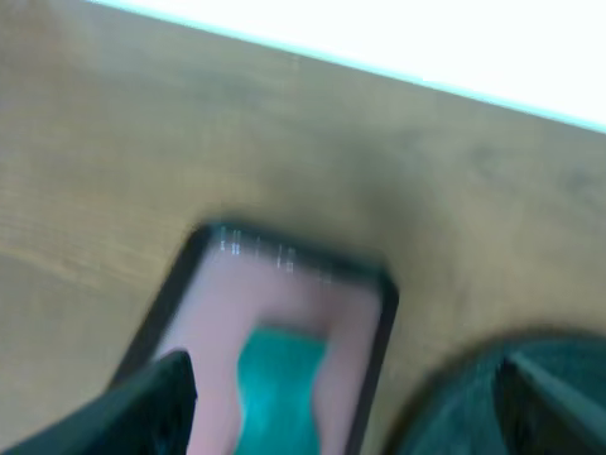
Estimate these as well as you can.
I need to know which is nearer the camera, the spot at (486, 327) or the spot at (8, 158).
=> the spot at (486, 327)
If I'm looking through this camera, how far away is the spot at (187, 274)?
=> 38 centimeters
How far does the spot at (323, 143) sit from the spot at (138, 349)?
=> 27 centimeters
